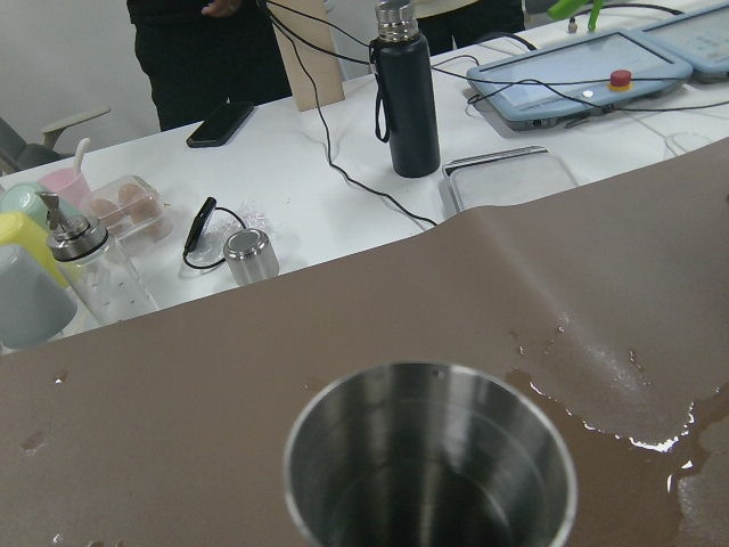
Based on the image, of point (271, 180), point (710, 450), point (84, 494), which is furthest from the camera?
point (271, 180)

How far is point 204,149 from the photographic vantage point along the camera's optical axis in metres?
0.962

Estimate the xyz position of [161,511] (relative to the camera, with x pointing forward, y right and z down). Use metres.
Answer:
(0.334, -0.129, 0.148)

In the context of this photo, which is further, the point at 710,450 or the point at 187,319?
the point at 187,319

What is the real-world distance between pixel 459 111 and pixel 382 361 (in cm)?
63.1

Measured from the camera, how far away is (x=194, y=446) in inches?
14.40

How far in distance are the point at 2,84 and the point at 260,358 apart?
2138 millimetres

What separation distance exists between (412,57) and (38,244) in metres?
0.476

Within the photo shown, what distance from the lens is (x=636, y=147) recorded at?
0.728 m

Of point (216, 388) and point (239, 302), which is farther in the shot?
point (239, 302)

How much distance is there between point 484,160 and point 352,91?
1.367ft

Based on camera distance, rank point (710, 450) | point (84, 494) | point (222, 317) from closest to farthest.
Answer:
point (710, 450) < point (84, 494) < point (222, 317)

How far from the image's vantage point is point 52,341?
47.3cm

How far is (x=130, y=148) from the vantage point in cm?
101.9

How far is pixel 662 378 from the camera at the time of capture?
13.43 inches

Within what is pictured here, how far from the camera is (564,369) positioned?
0.359 m

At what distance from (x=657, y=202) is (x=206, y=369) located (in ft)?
1.355

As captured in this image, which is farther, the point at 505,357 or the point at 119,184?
the point at 119,184

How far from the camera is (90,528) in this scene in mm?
333

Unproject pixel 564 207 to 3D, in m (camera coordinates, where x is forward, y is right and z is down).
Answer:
(0.486, 0.183, -0.063)

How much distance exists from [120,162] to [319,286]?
2.292 ft

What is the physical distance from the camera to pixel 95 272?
0.498 m

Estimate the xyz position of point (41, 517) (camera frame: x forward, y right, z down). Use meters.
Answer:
(0.344, -0.212, 0.158)
